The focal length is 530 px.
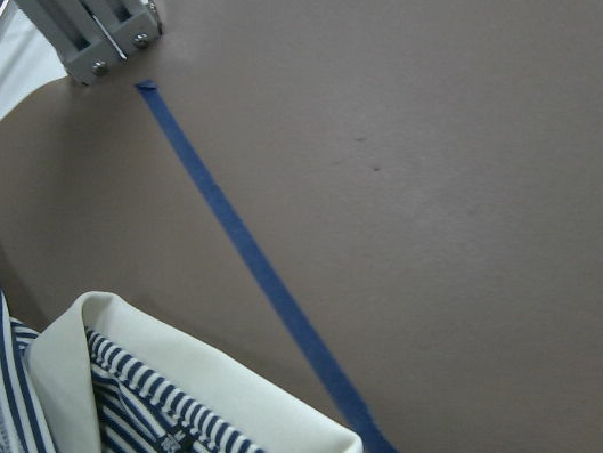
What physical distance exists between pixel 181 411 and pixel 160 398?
12 mm

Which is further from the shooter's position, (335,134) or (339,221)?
(335,134)

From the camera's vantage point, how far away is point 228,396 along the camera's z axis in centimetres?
19.6

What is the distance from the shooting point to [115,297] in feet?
0.785

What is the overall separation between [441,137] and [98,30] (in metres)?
0.224

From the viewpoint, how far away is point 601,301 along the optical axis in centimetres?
20.2

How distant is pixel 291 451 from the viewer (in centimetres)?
17.7

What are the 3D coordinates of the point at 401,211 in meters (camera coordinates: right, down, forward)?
(0.046, -0.007, 0.245)

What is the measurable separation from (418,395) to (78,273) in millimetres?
187

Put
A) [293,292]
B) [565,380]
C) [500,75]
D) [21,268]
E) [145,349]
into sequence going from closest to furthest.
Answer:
[565,380]
[145,349]
[293,292]
[500,75]
[21,268]

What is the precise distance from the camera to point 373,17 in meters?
0.312

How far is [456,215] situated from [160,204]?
0.157 meters

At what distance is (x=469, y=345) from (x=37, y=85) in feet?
1.784

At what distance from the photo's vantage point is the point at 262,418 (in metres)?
0.187

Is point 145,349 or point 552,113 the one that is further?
point 552,113

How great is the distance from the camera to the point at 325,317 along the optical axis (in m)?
0.230

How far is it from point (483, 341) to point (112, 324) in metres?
0.156

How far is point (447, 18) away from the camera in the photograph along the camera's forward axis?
295mm

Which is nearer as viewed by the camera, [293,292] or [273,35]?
[293,292]

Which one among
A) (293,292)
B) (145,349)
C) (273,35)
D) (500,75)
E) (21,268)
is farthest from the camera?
(273,35)

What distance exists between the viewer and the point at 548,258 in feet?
0.707

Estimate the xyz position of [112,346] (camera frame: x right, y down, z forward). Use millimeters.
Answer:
(-80, 51, 223)

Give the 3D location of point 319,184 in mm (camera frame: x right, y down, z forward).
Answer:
(9, -21, 266)
